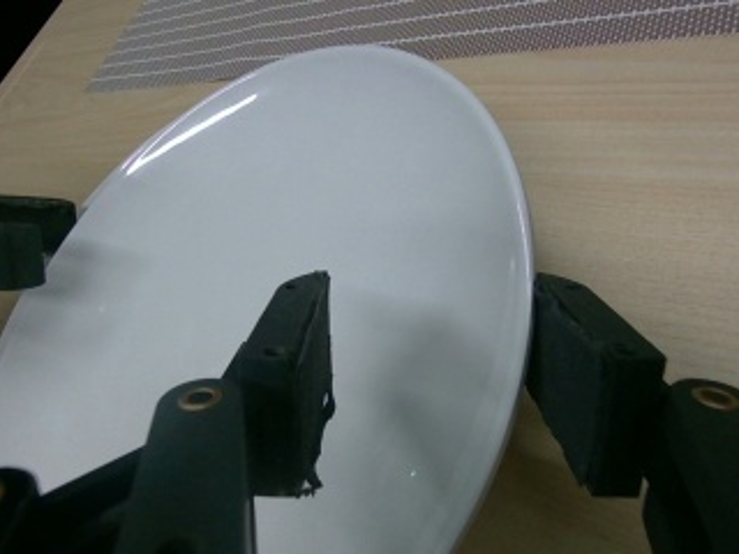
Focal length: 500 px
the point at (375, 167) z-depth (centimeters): 16
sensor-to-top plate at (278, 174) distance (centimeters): 19
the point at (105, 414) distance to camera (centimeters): 18
